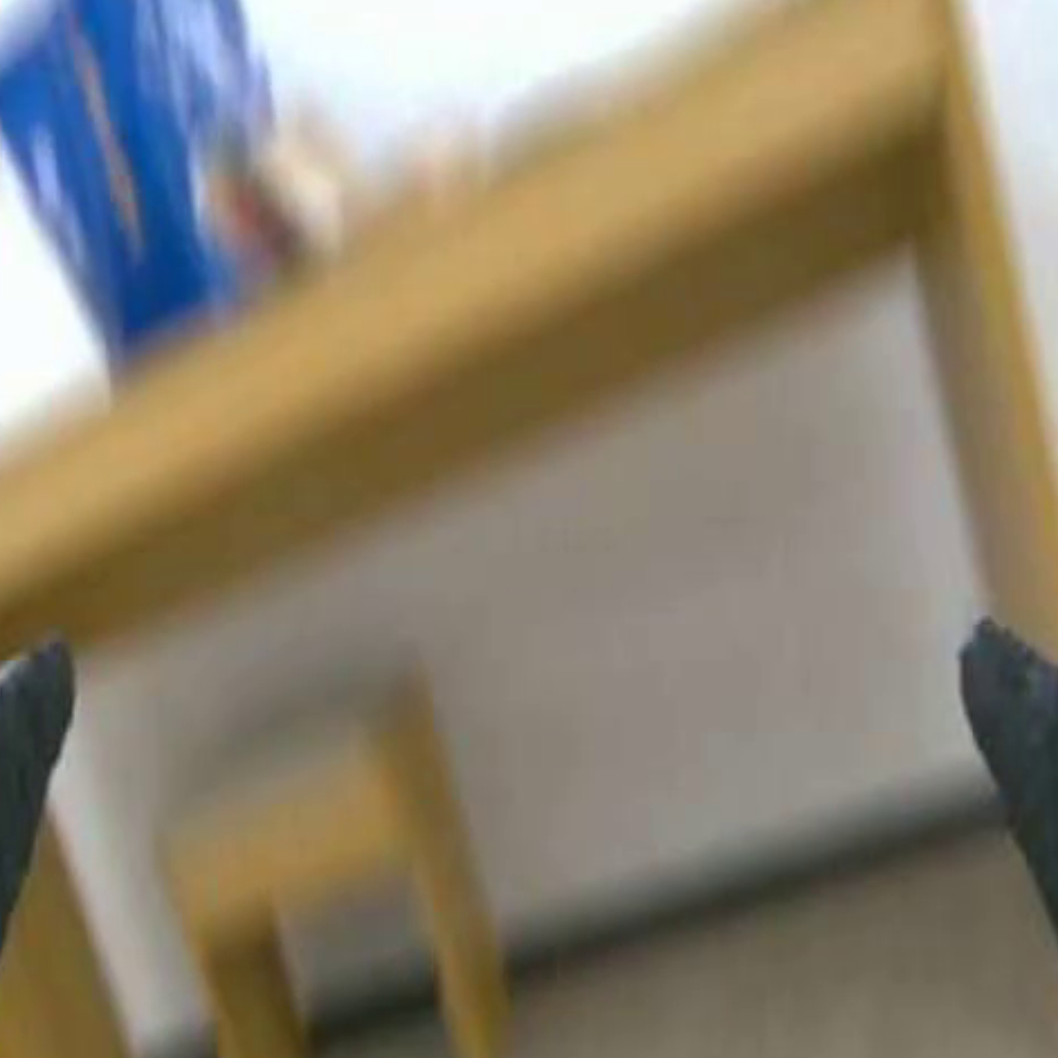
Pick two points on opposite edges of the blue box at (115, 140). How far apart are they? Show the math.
Actual span ≈ 28.1 cm
Opposite edges: (14, 174), (268, 90)
Span in pixels = √((268 - 14)² + (174 - 90)²) = 268 px
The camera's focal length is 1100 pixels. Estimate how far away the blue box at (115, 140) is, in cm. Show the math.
Distance from the camera = focal length × actual span / span in pixels = 1100 × 28.1 / 268 = 115.3 cm
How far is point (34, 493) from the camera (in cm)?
117.0
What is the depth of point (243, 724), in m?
1.706
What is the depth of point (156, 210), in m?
1.155
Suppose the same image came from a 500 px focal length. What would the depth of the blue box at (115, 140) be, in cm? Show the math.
Distance from the camera = focal length × actual span / span in pixels = 500 × 28.1 / 268 = 52.4 cm
